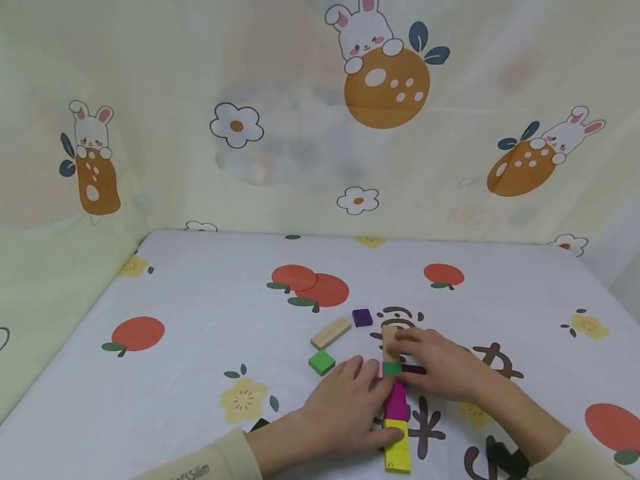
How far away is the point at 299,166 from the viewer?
634 mm

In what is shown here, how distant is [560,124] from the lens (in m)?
0.587

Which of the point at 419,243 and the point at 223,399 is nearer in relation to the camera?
the point at 223,399

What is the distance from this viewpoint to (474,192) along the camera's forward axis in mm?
692

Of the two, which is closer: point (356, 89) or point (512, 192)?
point (356, 89)

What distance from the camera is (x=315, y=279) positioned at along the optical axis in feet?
2.200

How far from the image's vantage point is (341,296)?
633 mm

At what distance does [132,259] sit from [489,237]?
2.677ft

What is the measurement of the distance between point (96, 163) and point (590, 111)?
861mm

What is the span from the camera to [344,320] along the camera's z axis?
1.906ft

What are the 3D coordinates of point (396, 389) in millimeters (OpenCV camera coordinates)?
(110, 238, 468)

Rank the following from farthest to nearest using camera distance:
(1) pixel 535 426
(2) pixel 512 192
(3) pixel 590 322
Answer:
(2) pixel 512 192, (3) pixel 590 322, (1) pixel 535 426

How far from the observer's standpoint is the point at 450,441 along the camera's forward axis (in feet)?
1.412

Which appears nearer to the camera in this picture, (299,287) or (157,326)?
(157,326)

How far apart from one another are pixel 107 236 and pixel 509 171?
789 millimetres

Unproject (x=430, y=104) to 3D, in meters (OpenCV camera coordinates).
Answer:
(0.181, -0.246, 0.532)

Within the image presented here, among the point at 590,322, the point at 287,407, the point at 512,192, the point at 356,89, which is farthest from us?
the point at 512,192

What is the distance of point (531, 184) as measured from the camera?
2.222ft

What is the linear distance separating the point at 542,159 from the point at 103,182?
2.679 feet

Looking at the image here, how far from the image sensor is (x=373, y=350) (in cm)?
53.4

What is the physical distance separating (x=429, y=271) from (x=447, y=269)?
40 mm

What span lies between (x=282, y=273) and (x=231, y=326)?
16.0 cm

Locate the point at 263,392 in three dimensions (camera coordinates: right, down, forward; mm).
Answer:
(-83, 246, 478)
